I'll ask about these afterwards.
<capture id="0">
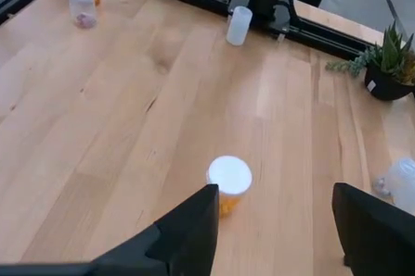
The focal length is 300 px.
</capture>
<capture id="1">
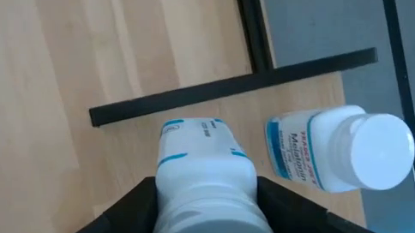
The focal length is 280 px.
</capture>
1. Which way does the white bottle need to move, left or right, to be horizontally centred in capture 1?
Left
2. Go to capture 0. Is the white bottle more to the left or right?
Left
